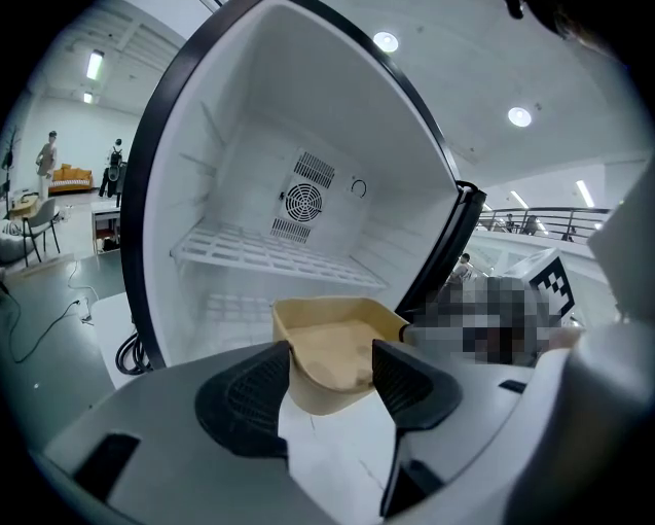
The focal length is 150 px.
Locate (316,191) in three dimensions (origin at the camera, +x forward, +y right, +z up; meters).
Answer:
(0.312, -0.024, 0.149)

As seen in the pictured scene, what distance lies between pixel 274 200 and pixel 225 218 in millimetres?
100

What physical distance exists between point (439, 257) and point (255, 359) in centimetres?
32.9

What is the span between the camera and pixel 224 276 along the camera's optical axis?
0.993ft

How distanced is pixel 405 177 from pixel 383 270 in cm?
20.8

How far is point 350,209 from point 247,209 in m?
0.241

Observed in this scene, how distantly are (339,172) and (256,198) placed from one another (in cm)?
19.1

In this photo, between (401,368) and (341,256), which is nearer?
(401,368)

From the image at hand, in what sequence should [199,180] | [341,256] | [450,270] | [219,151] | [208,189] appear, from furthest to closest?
[341,256], [450,270], [208,189], [219,151], [199,180]

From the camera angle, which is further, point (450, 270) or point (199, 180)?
point (450, 270)

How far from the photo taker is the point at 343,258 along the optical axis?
1.297ft

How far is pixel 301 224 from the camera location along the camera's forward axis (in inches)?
13.26

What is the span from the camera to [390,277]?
319mm

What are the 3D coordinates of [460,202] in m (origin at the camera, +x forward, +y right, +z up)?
(0.235, 0.257, 0.118)

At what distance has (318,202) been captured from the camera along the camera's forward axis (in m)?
0.324

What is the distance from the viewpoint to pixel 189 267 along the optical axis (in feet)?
0.598

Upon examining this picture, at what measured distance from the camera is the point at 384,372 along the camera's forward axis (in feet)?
0.255

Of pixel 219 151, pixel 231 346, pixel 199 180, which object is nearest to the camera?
pixel 199 180

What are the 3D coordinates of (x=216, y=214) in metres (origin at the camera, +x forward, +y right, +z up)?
(0.243, -0.203, 0.088)

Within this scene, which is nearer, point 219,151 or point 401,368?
point 401,368

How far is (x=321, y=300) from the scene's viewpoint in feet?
0.492

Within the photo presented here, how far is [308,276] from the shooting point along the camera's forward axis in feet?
0.670

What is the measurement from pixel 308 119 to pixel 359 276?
30.1 centimetres
